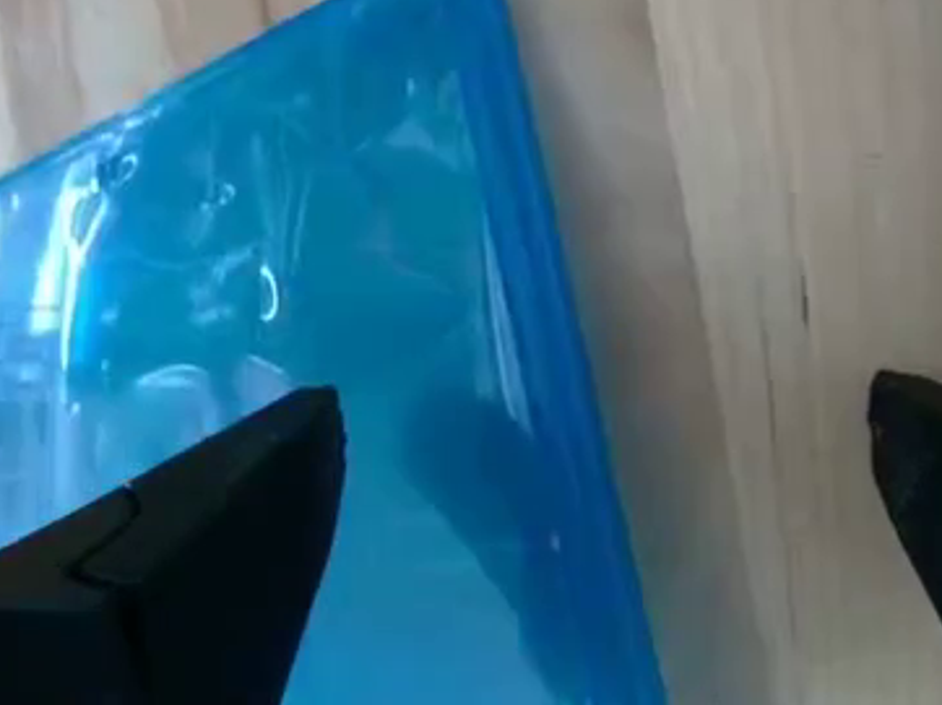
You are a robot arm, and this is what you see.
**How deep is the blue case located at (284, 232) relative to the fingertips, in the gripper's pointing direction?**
About 2.6 centimetres

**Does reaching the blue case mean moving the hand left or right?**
Left

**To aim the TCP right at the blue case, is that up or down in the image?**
Up

